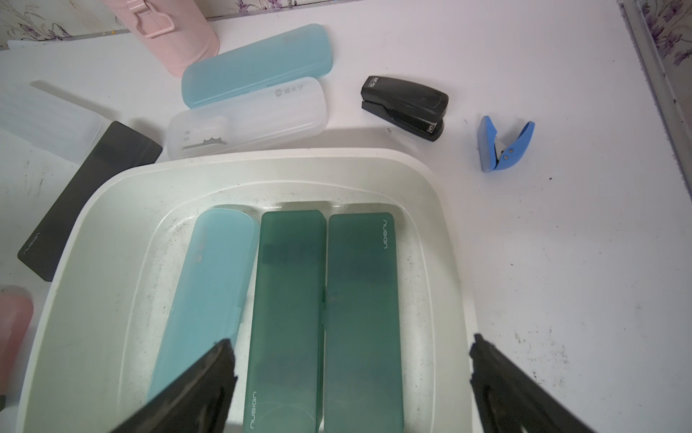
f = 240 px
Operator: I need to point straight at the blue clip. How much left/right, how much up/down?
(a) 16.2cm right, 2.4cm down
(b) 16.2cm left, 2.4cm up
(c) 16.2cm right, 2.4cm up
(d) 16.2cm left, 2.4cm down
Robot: c
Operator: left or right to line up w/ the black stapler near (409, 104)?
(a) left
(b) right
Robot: b
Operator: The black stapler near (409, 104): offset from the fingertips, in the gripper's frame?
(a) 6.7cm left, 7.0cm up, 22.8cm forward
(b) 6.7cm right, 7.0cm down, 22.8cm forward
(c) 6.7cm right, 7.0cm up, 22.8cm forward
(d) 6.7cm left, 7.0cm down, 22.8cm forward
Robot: c
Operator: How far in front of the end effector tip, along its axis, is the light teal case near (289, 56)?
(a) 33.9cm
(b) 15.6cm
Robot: a
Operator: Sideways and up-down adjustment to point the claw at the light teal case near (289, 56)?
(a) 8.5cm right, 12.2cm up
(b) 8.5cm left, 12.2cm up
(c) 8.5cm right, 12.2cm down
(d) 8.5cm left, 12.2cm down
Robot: b
